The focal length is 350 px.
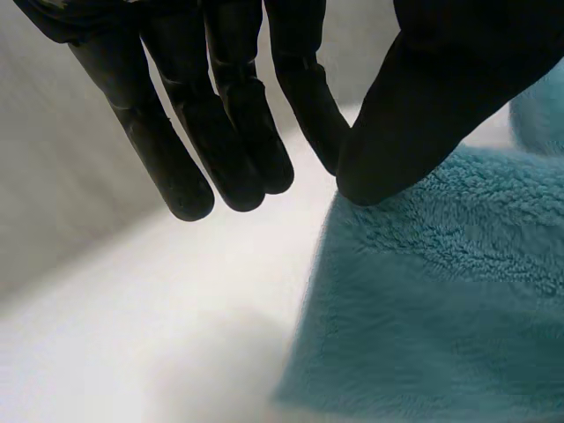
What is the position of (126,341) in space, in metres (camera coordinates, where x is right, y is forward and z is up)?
(-0.164, 0.360, -0.133)

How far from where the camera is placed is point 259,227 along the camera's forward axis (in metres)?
0.476

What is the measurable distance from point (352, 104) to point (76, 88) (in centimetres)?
74.3

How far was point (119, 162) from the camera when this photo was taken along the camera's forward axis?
2.108 feet

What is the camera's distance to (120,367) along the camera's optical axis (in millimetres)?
330

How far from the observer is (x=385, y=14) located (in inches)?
43.47

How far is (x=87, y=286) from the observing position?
0.501 meters

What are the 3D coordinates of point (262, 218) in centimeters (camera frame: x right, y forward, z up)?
(-3.0, 49.7, -0.7)

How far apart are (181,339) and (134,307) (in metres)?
0.105

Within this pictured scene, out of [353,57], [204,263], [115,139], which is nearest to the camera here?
[204,263]

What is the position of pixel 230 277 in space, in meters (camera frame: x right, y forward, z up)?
(-0.061, 0.402, -0.073)

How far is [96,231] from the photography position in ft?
2.063

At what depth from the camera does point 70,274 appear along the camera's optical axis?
56.7 centimetres

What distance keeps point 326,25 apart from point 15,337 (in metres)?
0.965

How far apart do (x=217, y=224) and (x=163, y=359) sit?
24.3 centimetres

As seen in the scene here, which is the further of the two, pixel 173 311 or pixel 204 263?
pixel 204 263

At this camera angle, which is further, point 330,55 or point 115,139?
point 330,55

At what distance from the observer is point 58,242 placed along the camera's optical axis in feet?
1.943

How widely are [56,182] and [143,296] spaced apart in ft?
1.011

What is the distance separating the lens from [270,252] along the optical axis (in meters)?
0.419

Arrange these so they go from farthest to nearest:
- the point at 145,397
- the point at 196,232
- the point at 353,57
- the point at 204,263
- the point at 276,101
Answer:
the point at 353,57 > the point at 276,101 > the point at 196,232 > the point at 204,263 > the point at 145,397

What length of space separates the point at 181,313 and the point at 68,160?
0.393m

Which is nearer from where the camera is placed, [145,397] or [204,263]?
[145,397]
